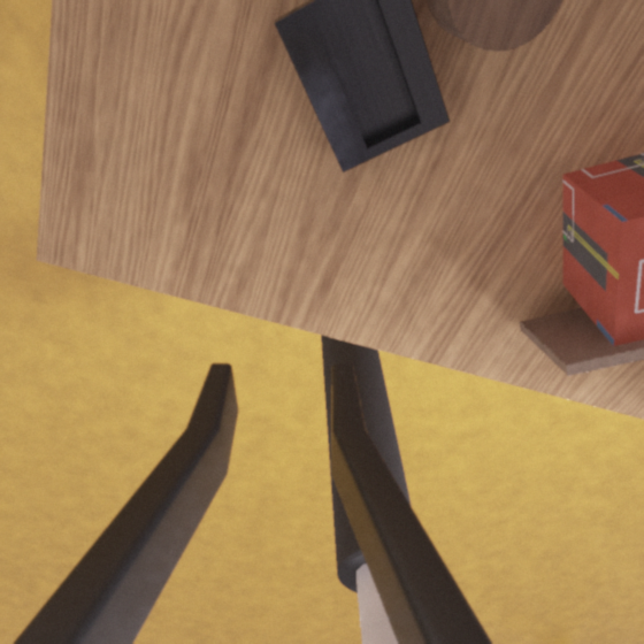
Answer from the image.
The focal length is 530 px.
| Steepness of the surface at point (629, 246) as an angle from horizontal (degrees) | 0 |
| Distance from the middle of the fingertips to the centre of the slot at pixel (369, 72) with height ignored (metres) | 0.055 |
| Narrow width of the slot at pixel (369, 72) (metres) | 0.032 |
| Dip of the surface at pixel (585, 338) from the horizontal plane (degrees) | 72 |
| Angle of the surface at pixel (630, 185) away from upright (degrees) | 0 |
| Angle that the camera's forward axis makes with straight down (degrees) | 35 |
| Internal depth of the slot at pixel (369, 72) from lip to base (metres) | 0.012 |
